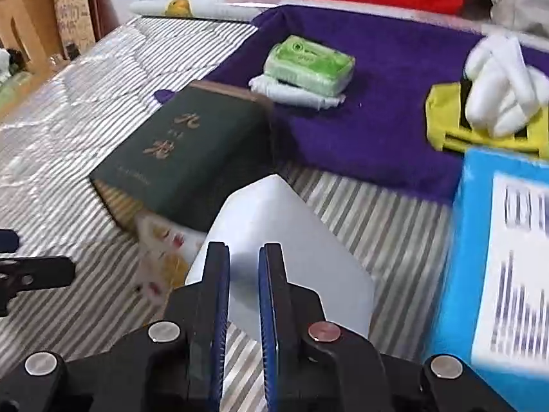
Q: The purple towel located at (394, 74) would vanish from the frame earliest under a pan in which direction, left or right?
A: left
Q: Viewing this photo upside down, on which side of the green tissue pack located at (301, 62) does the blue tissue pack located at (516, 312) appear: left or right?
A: left
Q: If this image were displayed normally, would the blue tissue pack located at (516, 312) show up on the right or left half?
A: right
